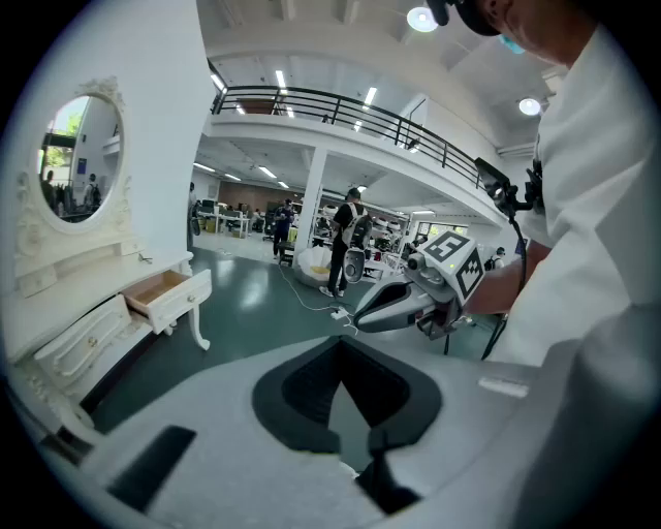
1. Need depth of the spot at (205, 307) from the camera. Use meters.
Approx. 1.469 m
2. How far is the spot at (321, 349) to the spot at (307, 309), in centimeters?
Approx. 201.7 cm
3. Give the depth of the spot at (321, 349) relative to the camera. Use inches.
Approx. 3.5 in
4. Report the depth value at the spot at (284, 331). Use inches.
Approx. 59.5 in
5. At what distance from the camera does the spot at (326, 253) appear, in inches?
Approx. 131.3 in
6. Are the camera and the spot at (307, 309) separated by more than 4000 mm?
No
